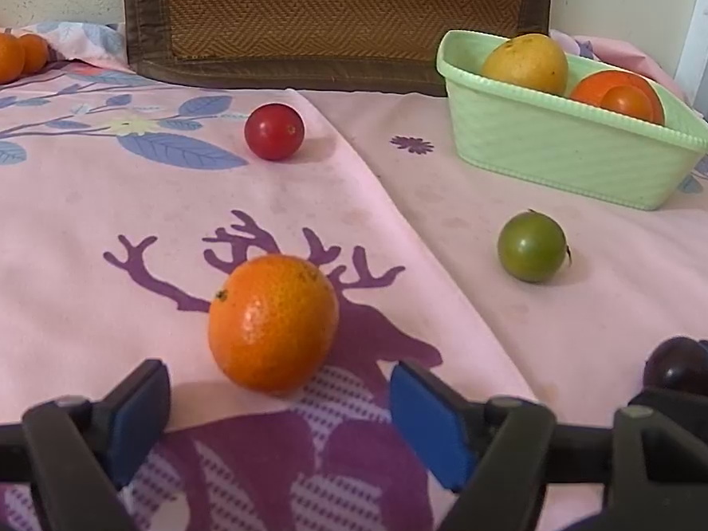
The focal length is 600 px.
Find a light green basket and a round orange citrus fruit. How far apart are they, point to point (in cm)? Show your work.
Light green basket: pixel (529, 134), depth ≈ 29.5 cm
Round orange citrus fruit: pixel (272, 318), depth ≈ 15.1 cm
Difference across the image ≈ 15.1 cm
Depth difference = 29.5 − 15.1 = 14.4 cm
Total distance = √(difference across the image² + depth difference²) = √(15.1² + 14.4²) = 20.9 cm
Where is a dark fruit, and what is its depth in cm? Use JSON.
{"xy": [679, 364], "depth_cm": 16.5}
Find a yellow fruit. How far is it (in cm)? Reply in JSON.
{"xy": [533, 62], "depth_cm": 36.5}
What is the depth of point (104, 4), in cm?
45.7
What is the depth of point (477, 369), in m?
0.182
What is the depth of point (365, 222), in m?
0.255
